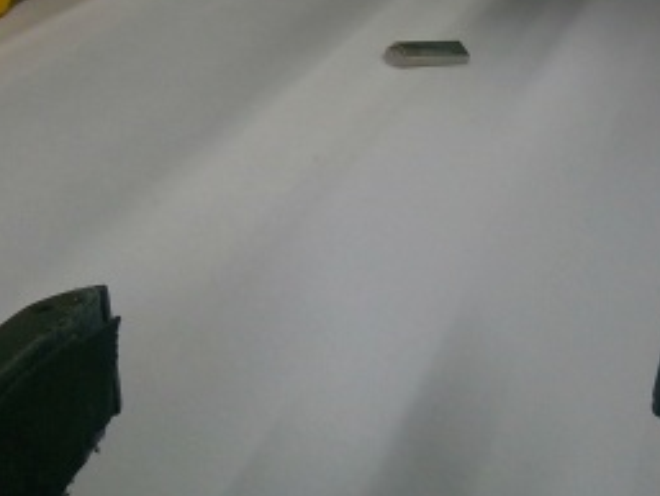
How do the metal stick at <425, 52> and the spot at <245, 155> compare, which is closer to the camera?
The spot at <245, 155>, by the look of it.
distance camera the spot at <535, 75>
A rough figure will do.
Roughly 26cm from the viewpoint.
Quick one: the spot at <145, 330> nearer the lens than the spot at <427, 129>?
Yes.
